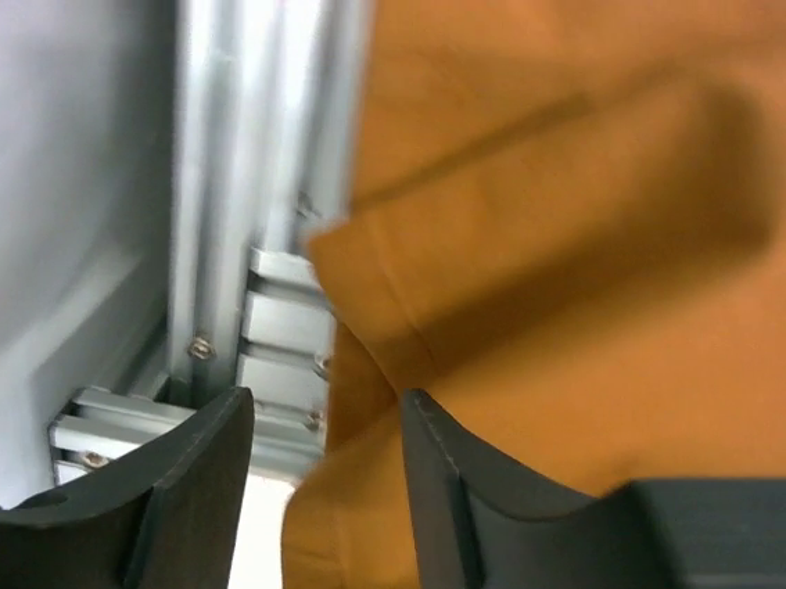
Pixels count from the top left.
Tell me which way, left or right, the TCP should go for the fabric located at (556,259).
right

What's the remaining forward stroke to the fabric located at (556,259)?
1.1in

